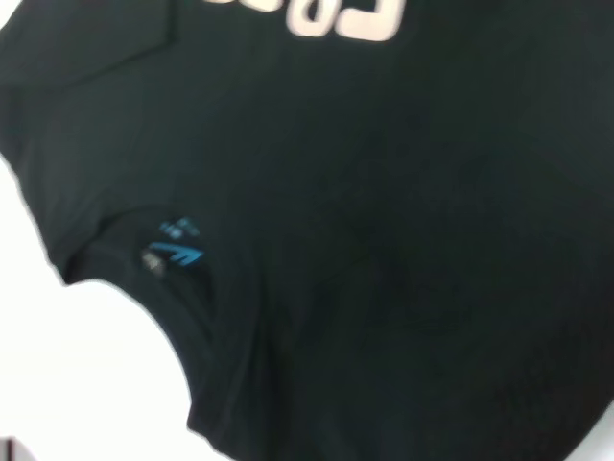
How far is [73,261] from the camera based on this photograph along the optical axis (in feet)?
1.284

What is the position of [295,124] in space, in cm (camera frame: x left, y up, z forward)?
(0.9, 5.6, 30.3)

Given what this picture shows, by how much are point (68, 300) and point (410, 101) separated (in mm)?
269

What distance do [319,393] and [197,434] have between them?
3.11 inches

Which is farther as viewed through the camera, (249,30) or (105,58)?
(105,58)

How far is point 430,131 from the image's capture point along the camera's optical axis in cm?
25.7

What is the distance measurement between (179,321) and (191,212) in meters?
0.062

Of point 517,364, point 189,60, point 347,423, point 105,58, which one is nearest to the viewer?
point 517,364

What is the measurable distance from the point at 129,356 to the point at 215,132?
0.466 ft

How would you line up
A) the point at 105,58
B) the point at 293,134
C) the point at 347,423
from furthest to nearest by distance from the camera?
the point at 105,58, the point at 293,134, the point at 347,423

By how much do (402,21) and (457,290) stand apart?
13.0 centimetres

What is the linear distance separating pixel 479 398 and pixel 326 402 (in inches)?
2.79

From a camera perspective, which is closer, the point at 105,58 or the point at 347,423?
the point at 347,423

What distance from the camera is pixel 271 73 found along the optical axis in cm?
31.9

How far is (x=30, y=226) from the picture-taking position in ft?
1.468

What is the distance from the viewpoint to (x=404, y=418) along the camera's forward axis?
243 mm

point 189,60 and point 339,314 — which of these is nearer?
point 339,314

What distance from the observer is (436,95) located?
10.16 inches

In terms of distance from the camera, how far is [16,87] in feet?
1.585

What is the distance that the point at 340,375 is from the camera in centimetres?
26.4

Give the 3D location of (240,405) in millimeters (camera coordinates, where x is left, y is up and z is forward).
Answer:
(36, -86, 289)

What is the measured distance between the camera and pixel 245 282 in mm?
304

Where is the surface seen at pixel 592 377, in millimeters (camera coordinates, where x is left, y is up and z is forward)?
(-98, -51, 206)
